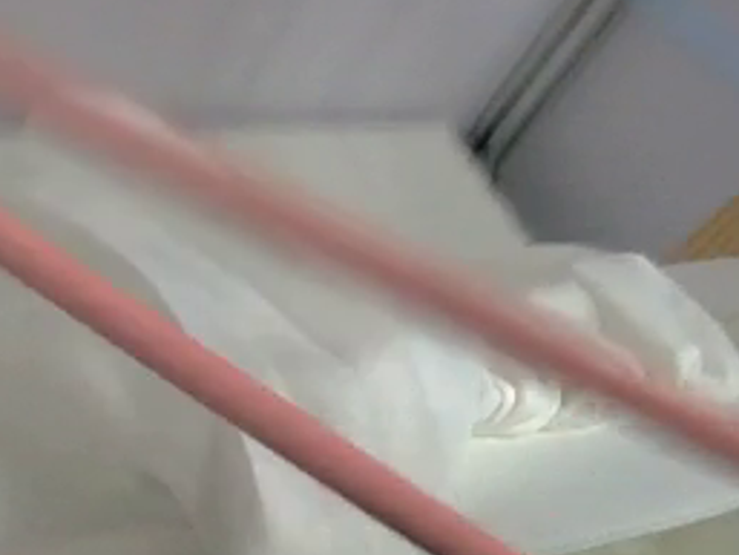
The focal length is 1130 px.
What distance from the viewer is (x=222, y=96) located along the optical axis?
736 mm

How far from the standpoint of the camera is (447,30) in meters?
0.81

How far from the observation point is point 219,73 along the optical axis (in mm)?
719

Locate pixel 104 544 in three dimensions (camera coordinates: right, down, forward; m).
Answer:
(-0.032, 0.032, 0.133)

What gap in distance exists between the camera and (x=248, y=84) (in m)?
0.74

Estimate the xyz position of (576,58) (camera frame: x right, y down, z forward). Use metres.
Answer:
(0.154, -0.160, 0.874)

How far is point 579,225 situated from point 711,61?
0.509 feet

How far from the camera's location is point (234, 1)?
67.5cm

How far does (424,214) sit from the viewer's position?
799 mm

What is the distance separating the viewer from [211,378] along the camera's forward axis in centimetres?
12.2

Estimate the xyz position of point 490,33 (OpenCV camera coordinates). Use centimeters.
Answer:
(8.6, -17.2, 83.9)

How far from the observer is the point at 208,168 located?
714 mm

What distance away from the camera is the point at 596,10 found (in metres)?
0.85
